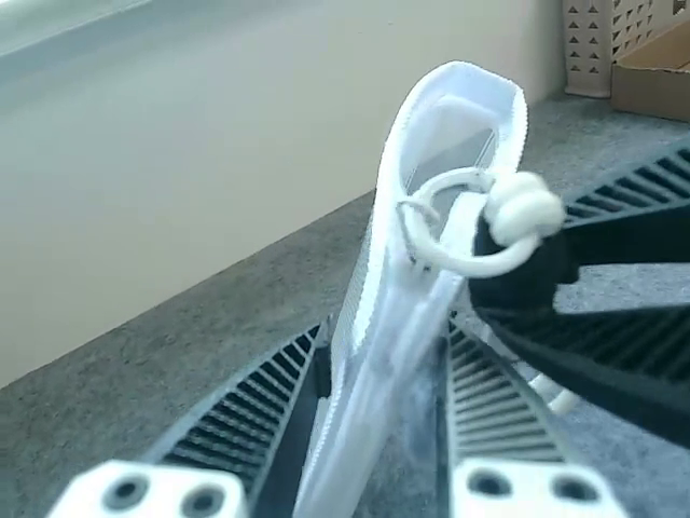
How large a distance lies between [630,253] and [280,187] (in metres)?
0.428

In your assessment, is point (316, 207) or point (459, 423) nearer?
point (459, 423)

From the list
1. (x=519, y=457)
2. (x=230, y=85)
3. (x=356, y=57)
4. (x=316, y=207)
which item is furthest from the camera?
(x=316, y=207)

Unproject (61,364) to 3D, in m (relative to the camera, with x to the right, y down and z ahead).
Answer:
(-0.261, 0.098, 0.454)

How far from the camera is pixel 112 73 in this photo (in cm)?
40.0

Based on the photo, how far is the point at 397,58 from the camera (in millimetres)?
524

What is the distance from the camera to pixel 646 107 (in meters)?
0.565

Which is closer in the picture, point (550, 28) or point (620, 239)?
point (620, 239)

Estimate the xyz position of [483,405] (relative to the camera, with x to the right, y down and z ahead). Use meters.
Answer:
(0.027, 0.028, 0.095)

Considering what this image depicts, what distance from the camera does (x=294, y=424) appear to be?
0.100 metres

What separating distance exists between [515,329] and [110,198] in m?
0.408

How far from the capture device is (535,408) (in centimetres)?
9.1

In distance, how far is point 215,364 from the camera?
1.271ft

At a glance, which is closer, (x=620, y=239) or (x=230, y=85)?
(x=620, y=239)

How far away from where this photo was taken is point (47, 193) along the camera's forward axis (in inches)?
16.02

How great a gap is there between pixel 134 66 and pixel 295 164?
0.172 metres

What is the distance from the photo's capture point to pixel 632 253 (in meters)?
0.108

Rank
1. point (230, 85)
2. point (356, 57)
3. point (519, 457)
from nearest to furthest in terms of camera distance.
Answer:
point (519, 457), point (230, 85), point (356, 57)

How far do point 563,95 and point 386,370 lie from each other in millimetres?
679

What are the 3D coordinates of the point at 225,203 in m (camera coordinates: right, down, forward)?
(-0.118, -0.055, 0.487)

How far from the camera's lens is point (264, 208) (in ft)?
1.672

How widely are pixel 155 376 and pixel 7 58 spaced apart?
0.265m

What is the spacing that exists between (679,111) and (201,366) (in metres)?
0.558
